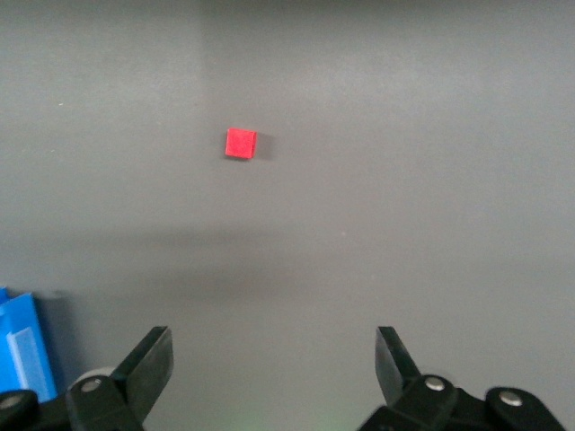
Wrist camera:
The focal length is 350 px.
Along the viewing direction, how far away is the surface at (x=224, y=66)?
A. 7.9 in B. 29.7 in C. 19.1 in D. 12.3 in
C. 19.1 in
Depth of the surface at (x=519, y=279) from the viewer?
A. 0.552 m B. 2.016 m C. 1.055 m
A. 0.552 m
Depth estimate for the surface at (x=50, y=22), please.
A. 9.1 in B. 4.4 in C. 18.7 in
C. 18.7 in
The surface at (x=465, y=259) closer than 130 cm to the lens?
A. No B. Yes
B. Yes
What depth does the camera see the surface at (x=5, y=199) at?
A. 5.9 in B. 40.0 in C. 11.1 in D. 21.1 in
D. 21.1 in
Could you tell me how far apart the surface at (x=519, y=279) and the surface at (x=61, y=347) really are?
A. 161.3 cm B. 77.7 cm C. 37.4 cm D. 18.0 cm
B. 77.7 cm
